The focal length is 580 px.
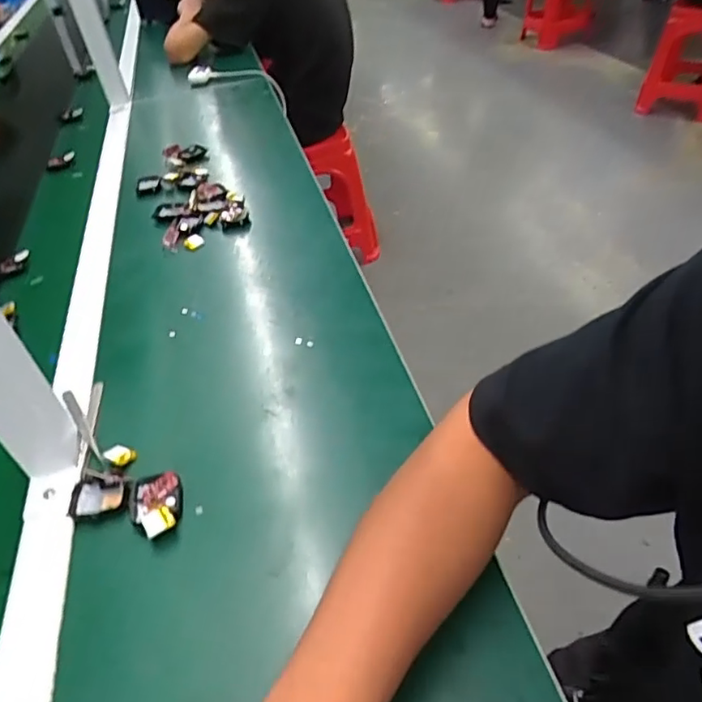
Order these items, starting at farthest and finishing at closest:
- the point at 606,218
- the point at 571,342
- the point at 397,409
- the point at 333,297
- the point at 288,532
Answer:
the point at 606,218 → the point at 333,297 → the point at 397,409 → the point at 288,532 → the point at 571,342

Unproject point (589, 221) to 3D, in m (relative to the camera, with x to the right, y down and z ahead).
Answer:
(0.763, -0.413, 1.847)

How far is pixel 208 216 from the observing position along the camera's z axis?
775 millimetres

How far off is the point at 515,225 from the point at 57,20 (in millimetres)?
1747

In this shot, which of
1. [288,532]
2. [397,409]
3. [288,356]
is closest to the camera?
[288,532]

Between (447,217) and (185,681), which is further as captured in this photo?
(447,217)

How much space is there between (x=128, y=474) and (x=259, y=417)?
118 mm

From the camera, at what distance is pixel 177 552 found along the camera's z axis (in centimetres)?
42.2

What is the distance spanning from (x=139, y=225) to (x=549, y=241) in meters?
1.404

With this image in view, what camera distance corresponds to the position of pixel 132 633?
0.384 metres

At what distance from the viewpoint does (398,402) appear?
513mm

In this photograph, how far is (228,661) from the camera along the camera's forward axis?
37.4 centimetres

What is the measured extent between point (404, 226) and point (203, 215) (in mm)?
1214

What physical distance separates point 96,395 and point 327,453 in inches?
9.34

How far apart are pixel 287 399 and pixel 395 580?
0.237 m

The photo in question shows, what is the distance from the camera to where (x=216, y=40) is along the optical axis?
50.43 inches

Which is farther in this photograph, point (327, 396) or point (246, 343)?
point (246, 343)

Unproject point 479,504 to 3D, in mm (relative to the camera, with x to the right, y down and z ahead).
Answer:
(76, 91, 341)

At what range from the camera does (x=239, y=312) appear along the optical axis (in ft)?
2.067

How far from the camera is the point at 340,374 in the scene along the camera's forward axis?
0.549m

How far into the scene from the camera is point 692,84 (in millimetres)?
2162

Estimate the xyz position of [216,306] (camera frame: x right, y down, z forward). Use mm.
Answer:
(-149, -49, 639)

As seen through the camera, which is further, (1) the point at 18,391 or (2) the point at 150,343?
(2) the point at 150,343
